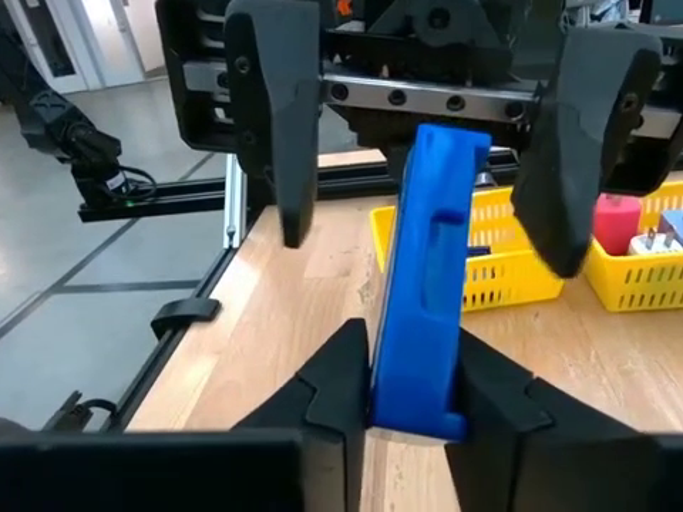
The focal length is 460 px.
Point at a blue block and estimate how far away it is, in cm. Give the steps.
Location: (414, 363)
Edge pixels: (416, 432), (443, 126)
Size in the image = √((443 − 416)² + (432 − 126)²) = 307 px
Physical size ≈ 5.7 cm
Depth = focal length × physical size / size in the image = 460 × 5.7 / 307 = 8.5 cm
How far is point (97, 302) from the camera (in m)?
1.999
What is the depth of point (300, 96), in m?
0.120
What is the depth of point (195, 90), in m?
0.165
